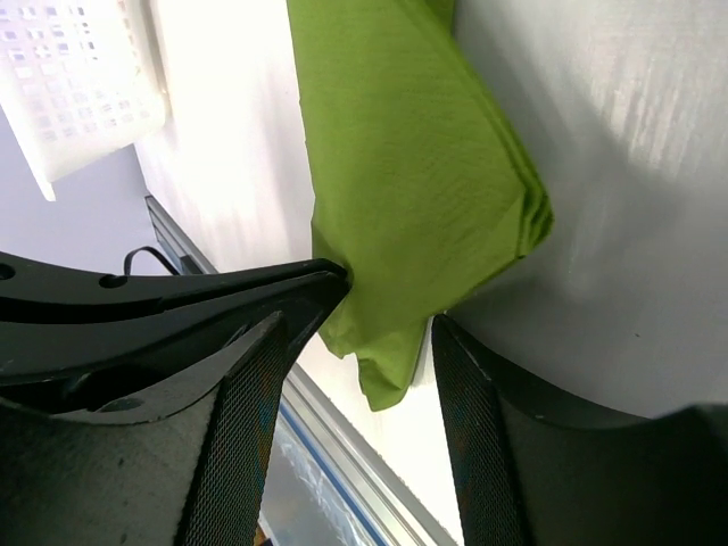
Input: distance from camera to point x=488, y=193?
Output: 10.4cm
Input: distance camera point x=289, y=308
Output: 15.8cm
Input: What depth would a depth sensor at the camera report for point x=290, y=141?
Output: 20.2cm
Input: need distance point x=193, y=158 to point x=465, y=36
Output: 30.0cm
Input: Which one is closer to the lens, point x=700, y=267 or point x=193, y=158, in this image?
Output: point x=700, y=267
